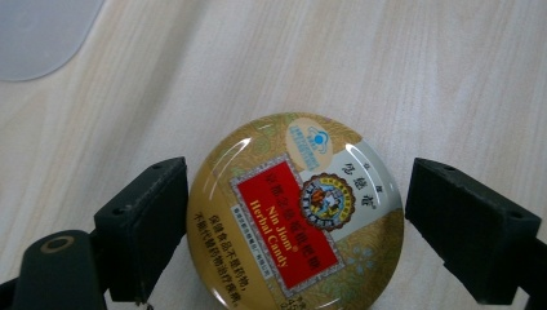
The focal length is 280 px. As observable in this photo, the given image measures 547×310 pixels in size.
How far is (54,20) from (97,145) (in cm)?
6.3

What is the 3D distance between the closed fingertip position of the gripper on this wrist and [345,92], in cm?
4.2

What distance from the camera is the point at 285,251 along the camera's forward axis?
0.09 metres

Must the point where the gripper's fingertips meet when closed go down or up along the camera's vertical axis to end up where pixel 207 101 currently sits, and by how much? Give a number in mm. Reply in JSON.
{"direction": "up", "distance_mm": 31}

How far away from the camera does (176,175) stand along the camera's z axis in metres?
0.08

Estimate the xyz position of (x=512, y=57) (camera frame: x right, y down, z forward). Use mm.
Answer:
(108, -44, 126)

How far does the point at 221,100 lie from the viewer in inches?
4.77

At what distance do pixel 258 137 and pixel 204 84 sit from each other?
1.80 inches

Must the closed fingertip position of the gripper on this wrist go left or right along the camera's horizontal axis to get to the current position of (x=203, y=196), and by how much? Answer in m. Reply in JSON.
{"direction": "left", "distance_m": 0.032}

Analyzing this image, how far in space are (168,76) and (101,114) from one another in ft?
0.11

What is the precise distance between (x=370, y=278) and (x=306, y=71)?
0.09 meters

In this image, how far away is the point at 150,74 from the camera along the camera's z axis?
0.12m

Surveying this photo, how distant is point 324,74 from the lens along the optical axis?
123 mm

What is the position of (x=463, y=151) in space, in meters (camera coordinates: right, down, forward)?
(0.081, -0.001, 0.118)

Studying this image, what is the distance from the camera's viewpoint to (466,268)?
7.1 centimetres

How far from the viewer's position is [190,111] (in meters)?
0.12

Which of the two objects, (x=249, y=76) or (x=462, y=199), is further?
(x=249, y=76)

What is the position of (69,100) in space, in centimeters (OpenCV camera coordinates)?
(-8.9, -2.4, 12.0)

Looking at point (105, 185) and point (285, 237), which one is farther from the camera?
point (105, 185)

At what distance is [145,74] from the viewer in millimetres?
123

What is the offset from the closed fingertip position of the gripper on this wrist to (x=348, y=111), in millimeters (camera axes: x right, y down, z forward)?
(23, -26, 7)

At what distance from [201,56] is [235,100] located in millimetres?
26

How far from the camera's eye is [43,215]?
0.368 ft

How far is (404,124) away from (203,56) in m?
0.09
